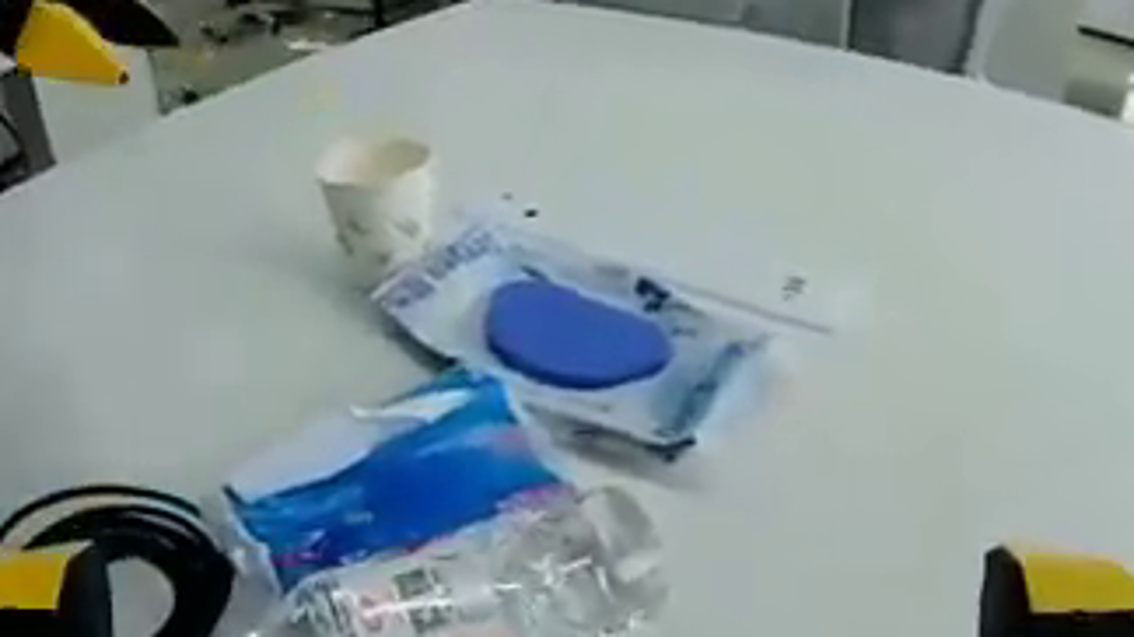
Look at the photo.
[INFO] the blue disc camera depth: 41 cm
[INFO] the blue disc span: 10 cm
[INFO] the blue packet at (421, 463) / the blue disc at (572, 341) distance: 13 cm
